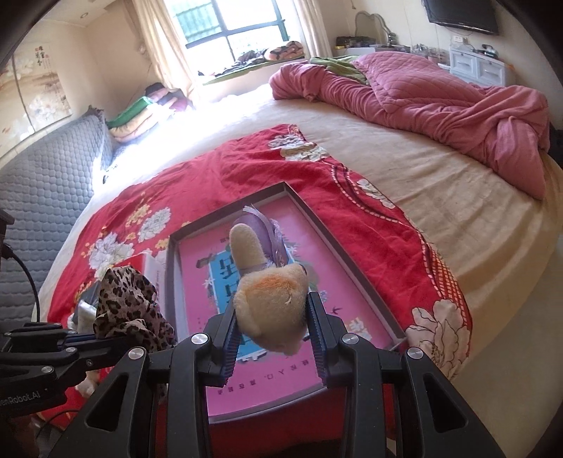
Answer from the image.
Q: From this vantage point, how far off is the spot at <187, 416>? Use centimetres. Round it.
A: around 4 cm
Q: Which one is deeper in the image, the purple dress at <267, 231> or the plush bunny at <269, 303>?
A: the purple dress
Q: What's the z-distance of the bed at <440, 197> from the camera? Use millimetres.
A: around 279 mm
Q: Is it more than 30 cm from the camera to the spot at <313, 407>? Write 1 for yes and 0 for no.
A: 0
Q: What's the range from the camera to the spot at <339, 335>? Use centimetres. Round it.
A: around 8 cm
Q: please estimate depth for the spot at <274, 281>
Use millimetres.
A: around 104 mm
